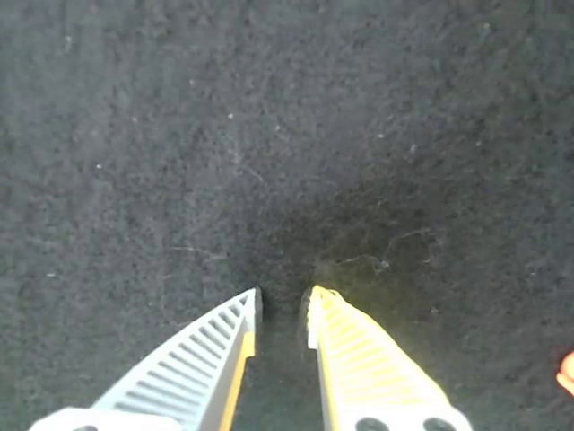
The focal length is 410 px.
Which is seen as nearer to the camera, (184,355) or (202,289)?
(184,355)

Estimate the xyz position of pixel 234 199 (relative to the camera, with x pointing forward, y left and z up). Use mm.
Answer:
(124, 13, 4)

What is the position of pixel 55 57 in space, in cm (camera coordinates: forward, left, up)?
(10.9, 5.9, 4.1)

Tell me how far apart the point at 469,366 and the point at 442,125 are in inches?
3.60

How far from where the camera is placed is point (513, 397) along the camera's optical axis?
0.15m

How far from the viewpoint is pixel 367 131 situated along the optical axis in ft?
0.37

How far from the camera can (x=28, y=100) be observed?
11.5 centimetres

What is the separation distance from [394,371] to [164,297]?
3.38 inches

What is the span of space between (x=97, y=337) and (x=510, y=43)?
6.34 inches

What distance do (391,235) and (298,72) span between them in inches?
2.22

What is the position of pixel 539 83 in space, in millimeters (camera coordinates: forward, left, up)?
(104, -67, 33)

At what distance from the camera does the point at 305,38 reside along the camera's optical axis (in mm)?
103

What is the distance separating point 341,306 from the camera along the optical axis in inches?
4.27

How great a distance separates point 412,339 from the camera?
0.472 ft

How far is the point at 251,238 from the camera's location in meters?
0.13

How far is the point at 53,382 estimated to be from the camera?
0.17 meters

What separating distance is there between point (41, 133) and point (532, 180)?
5.56 inches

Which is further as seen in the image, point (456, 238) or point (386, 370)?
point (456, 238)

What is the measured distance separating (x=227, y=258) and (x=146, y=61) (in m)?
0.06

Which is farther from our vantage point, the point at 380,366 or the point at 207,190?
the point at 207,190

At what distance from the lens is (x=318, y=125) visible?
0.369 feet
